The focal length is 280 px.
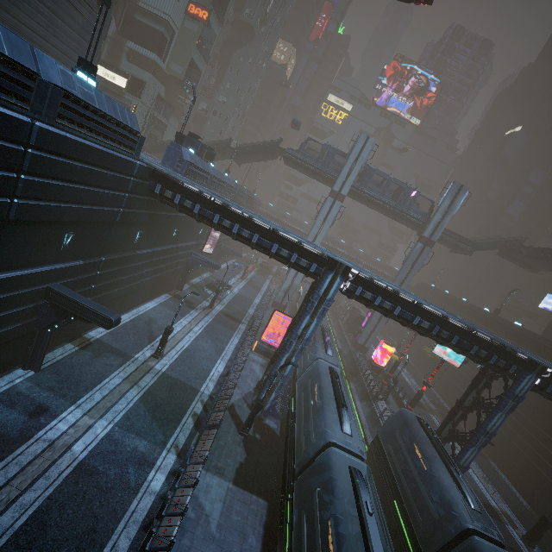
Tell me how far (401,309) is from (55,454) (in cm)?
1863

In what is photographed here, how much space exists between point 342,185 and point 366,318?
836 inches

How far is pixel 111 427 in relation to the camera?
13.6 m

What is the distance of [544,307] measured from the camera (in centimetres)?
4828

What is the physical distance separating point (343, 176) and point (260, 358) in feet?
87.4

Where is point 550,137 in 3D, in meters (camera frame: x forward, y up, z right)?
(66.75, 33.48, 66.44)

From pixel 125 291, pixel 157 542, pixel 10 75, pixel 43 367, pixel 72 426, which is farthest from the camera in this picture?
pixel 125 291

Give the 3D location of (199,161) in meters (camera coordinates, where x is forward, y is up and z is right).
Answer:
(24.05, 9.96, -6.65)

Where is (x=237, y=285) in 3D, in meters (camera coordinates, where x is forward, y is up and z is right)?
(43.97, -1.58, -6.11)

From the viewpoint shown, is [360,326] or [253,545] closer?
[253,545]

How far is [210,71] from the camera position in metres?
58.9

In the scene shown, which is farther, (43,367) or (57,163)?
(43,367)

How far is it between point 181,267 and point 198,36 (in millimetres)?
36353

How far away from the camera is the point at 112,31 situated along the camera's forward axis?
128ft

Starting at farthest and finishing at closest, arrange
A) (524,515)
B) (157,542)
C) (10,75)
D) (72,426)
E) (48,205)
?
(524,515)
(72,426)
(48,205)
(157,542)
(10,75)

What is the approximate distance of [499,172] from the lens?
252 feet

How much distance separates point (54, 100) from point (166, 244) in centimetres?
1476

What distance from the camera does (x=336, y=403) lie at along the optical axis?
1546 centimetres

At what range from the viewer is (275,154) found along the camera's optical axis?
41.5m

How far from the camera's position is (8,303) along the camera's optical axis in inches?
457

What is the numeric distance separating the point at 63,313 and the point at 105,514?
8698mm

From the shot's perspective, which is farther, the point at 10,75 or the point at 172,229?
the point at 172,229

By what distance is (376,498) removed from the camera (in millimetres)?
18766
